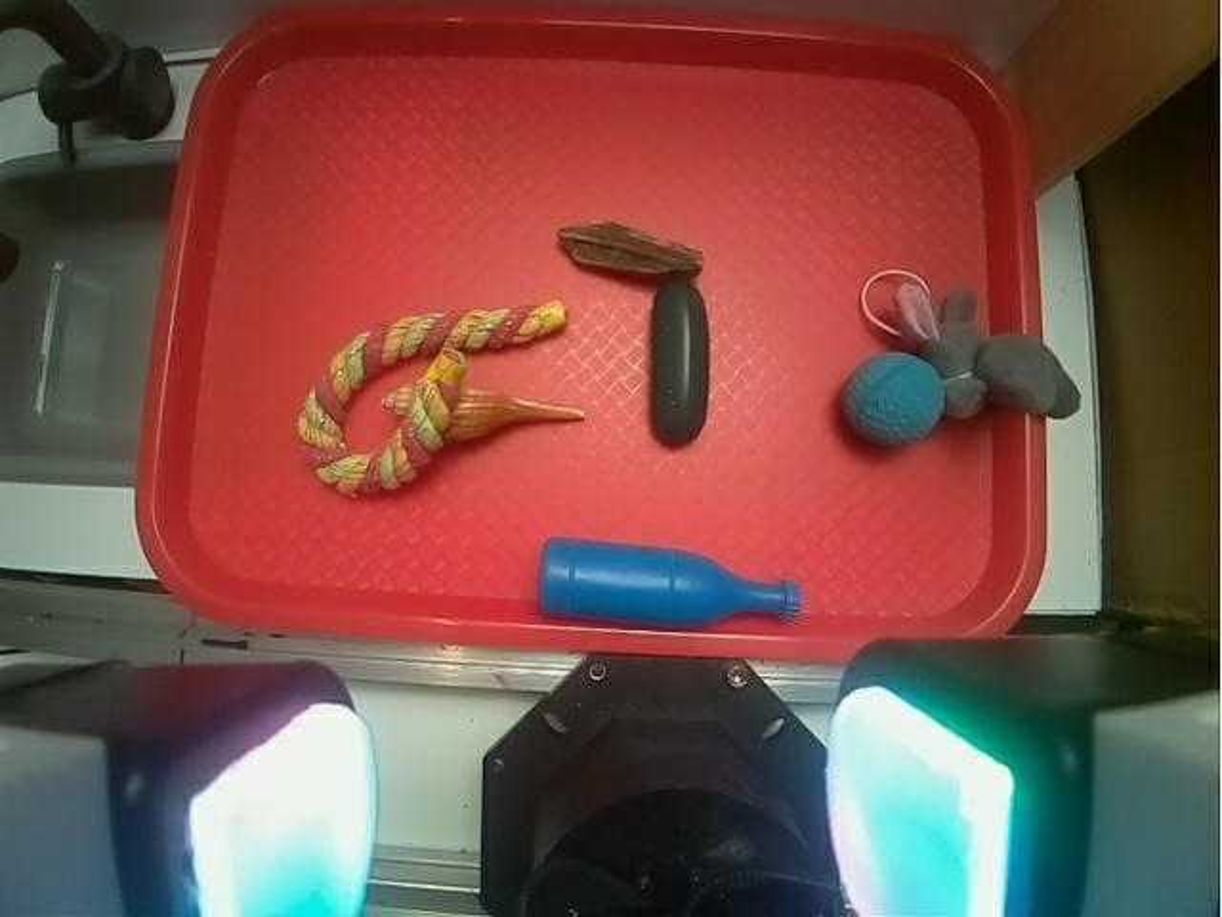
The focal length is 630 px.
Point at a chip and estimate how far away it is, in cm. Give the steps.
Position in the image: (631, 251)
Opposite edges: (557, 234), (701, 268)
Size in pixels = √((701 − 557)² + (268 − 234)²) = 148 px
Real size ≈ 6.8 cm
Depth = focal length × real size / size in pixels = 630 × 6.8 / 148 = 28.9 cm
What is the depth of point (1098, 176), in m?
0.29
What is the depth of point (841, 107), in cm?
30.4
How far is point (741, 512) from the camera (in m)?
0.29
